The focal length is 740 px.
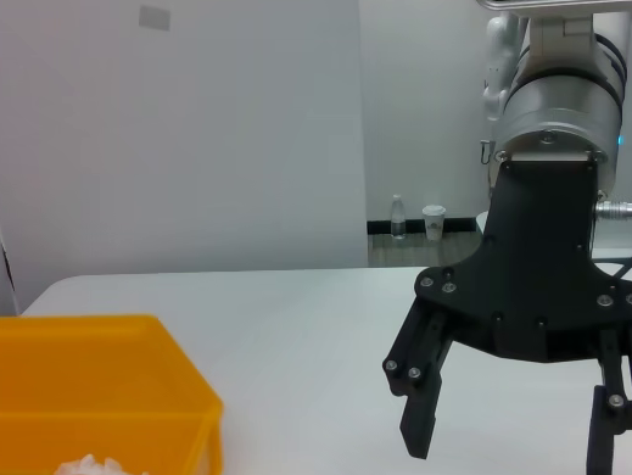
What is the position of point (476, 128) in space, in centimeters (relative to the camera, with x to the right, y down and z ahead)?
(57.3, -39.0, 266.2)

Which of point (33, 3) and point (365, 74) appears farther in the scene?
point (365, 74)

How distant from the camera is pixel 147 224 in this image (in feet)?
2.613

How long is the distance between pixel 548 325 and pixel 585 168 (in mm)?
78

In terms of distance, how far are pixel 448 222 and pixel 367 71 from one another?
2.148ft

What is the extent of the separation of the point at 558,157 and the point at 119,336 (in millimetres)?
250

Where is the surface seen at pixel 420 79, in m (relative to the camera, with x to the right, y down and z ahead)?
(0.365, -0.551, 2.598)

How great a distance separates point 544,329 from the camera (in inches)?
11.56

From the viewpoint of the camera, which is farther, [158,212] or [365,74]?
[365,74]

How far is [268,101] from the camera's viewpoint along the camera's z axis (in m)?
0.745

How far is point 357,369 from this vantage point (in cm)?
58.1

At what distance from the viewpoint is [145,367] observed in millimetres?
420

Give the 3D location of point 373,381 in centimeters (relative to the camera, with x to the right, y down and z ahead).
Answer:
(4.3, 10.9, 56.3)

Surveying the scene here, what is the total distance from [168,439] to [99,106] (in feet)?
1.396

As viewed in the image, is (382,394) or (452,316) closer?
(452,316)

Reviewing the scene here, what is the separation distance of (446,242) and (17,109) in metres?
2.195

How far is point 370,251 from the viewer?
109.08 inches

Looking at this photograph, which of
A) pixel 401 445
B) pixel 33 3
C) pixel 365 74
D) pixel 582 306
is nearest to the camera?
pixel 582 306

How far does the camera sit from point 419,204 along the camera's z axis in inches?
110.66

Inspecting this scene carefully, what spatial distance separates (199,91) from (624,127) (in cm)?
141.8

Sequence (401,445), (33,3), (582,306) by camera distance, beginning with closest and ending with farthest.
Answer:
1. (582,306)
2. (401,445)
3. (33,3)

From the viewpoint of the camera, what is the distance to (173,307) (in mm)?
704

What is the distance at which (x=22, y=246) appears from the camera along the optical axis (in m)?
0.806
